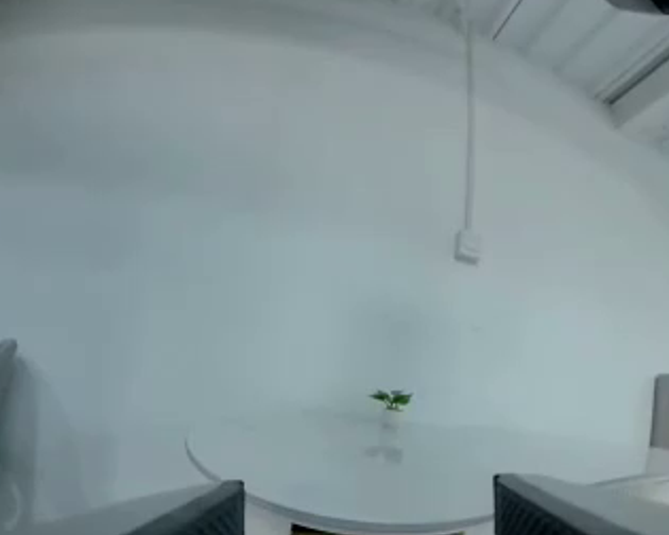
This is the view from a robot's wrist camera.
Query: The round table at column 381, row 478 is less than 30 inches from camera, true?
Result: Yes.
Query: Let me know how far beyond the spot at pixel column 536, row 304 the spot at pixel column 508, row 132 sits along the viewing direction. (in inches) Roughly is fine. Say it as you would aloud.
Result: Eight inches.
Query: What's the as-the-crow-flies distance from the spot at pixel column 451, row 323 to the round table at column 381, row 478, in inches? Roughly is fine. Say it as you would aloud.
Result: Twenty-six inches.
Query: Give the depth of the spot at pixel column 447, row 134 relative to the camera. (in inches) Roughly is fine. Say it as you would aloud.
Result: Forty-five inches.
